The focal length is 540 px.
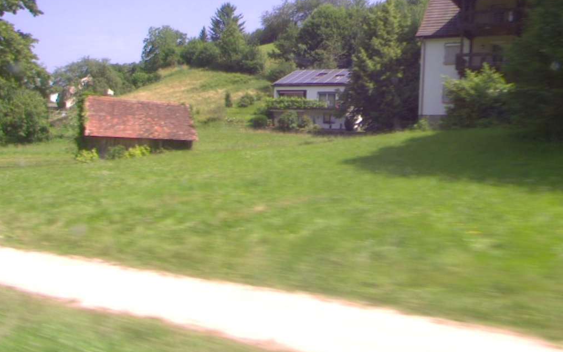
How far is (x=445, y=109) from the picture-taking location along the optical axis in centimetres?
3297

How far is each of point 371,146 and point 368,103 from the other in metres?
18.1

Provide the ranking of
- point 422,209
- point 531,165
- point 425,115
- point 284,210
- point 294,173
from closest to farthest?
point 422,209, point 284,210, point 531,165, point 294,173, point 425,115

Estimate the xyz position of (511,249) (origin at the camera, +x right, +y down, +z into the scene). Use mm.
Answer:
(3201, 989, 7269)

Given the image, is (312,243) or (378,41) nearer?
(312,243)

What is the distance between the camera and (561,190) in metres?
11.2

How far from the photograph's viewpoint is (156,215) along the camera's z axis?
1094 cm

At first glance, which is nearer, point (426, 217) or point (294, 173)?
point (426, 217)

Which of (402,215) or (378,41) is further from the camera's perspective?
(378,41)

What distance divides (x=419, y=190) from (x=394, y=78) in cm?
2945

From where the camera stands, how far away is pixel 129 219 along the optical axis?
1107 cm

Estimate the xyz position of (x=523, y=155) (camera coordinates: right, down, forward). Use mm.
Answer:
(8374, -658, 17863)

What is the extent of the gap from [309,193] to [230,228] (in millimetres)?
3416

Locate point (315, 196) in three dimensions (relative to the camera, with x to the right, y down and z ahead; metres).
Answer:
(0.79, 0.45, 12.24)

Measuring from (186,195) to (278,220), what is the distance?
13.6 feet

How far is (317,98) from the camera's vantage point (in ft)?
253

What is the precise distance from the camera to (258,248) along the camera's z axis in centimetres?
828

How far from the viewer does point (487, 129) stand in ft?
88.1

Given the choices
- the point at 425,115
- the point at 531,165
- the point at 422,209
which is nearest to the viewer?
the point at 422,209

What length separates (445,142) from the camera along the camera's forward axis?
24006 mm

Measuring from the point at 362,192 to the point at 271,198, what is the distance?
2.18 metres

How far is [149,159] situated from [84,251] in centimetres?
2039

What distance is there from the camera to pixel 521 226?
8668mm
